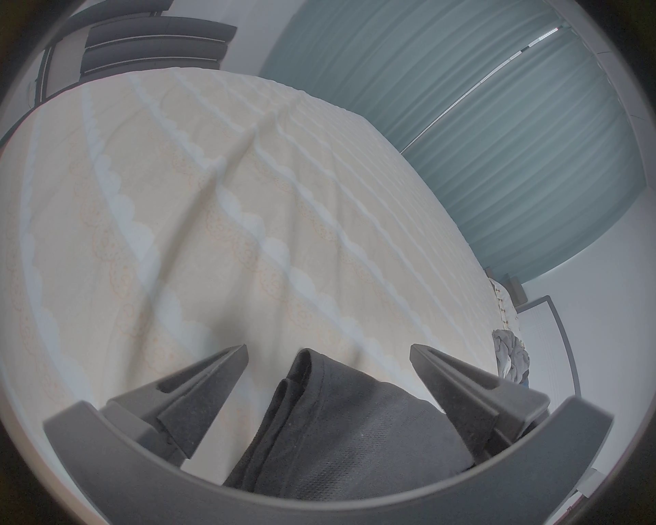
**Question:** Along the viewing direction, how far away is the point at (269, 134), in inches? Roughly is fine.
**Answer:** 8

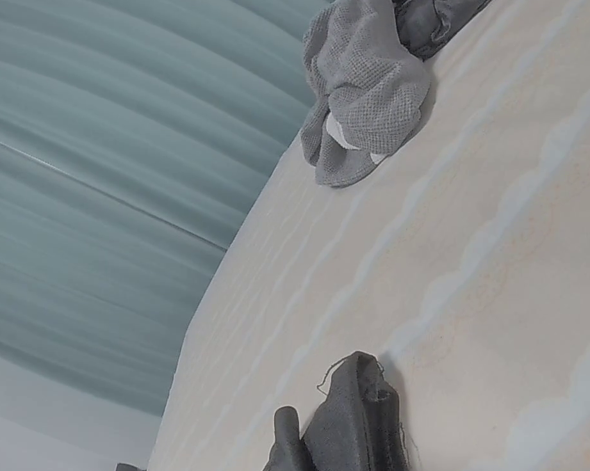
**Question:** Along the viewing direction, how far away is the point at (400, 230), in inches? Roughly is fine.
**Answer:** 8

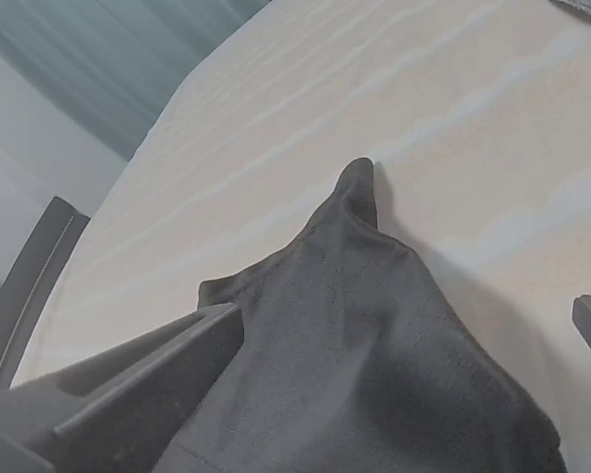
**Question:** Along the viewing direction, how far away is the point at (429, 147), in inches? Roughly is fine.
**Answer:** 6

